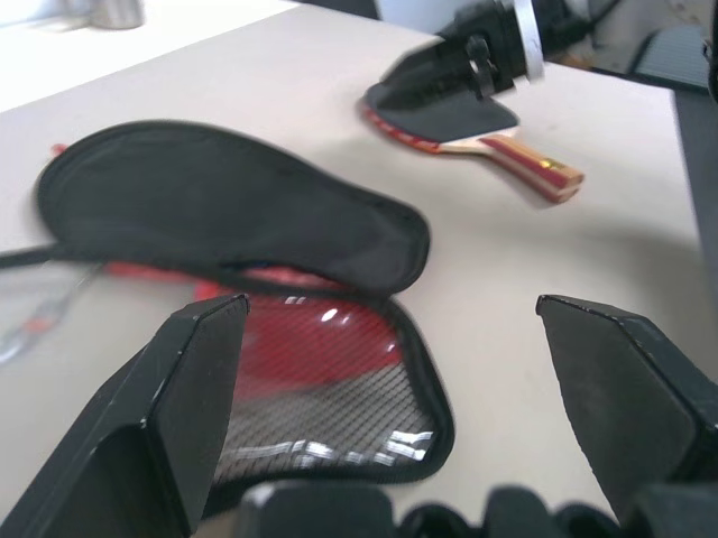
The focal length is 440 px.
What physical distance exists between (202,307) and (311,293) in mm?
184

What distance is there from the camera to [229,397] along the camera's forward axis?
9.0 cm

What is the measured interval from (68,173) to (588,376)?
0.373 m

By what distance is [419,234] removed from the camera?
32.6 cm

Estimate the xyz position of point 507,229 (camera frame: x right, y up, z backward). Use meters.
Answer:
(0.119, 0.036, -0.354)

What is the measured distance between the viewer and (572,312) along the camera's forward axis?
0.289ft

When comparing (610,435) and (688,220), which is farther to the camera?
(688,220)

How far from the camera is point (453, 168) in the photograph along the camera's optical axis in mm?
417

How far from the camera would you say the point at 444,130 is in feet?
1.441

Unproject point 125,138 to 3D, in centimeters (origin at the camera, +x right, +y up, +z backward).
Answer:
(-20.1, 11.7, -37.4)

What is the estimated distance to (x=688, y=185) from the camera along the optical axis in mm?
459

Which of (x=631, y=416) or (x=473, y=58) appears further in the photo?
(x=473, y=58)

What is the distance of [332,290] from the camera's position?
0.890 feet

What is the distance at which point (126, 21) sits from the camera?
0.625 m

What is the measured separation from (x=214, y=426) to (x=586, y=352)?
7.1 cm

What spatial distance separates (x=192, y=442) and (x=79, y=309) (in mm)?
224
